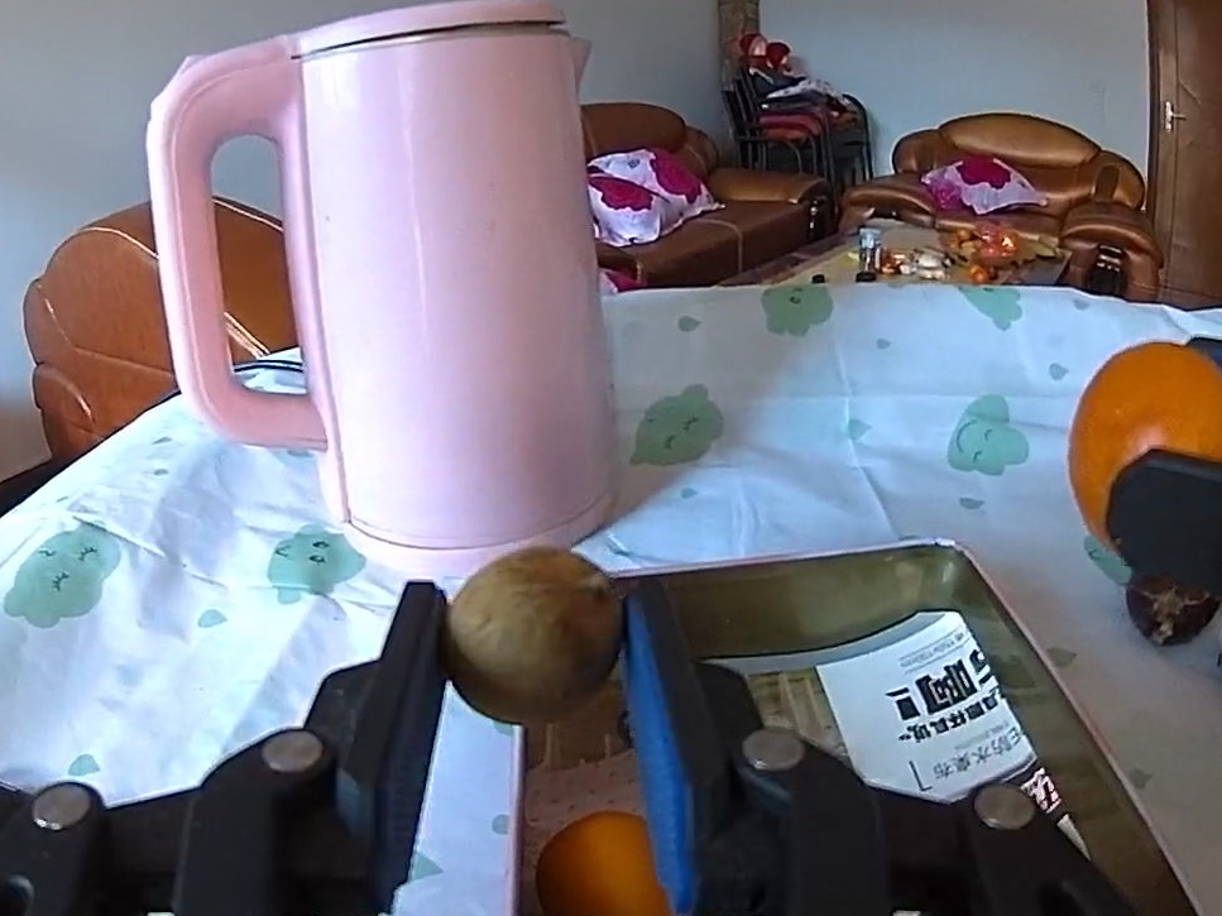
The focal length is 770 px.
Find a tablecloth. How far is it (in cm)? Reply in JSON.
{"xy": [152, 658], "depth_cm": 27.0}
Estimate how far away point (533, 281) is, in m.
0.300
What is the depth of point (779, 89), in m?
3.806
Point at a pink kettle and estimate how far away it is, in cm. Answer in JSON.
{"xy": [430, 279], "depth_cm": 28.6}
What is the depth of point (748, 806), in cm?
7.3
